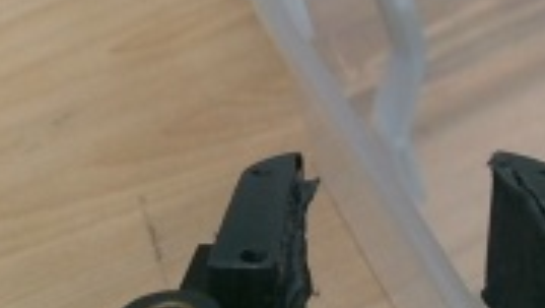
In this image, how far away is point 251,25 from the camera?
0.985ft

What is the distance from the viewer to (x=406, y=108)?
259 millimetres

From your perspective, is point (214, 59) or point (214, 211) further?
point (214, 59)

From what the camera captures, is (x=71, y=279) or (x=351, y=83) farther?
(x=351, y=83)

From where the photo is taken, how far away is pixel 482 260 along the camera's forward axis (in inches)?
8.70

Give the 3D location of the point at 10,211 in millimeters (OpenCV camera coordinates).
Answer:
(-103, 23, 270)

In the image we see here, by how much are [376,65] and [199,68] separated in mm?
77

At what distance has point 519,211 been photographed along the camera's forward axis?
0.089 metres

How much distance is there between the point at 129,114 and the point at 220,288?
0.716 ft

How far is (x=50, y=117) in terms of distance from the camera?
0.961 ft

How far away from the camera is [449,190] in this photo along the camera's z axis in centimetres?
23.8

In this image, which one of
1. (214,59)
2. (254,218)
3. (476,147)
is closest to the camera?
(254,218)

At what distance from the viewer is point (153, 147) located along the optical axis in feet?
0.900

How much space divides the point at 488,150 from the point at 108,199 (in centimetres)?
14.8

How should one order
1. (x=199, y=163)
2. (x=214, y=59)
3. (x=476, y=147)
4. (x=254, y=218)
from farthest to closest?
(x=214, y=59) → (x=199, y=163) → (x=476, y=147) → (x=254, y=218)

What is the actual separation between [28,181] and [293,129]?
4.31 inches

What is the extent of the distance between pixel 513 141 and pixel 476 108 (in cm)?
2.0

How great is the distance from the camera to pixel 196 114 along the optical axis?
0.916 feet

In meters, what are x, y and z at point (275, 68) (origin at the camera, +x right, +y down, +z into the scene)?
(0.002, -0.036, 0.285)

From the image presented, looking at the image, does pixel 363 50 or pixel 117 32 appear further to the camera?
pixel 117 32

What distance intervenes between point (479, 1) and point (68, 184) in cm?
19.0

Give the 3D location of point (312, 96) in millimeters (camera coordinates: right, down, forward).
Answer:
(16, -23, 266)

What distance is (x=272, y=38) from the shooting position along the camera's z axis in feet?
0.960
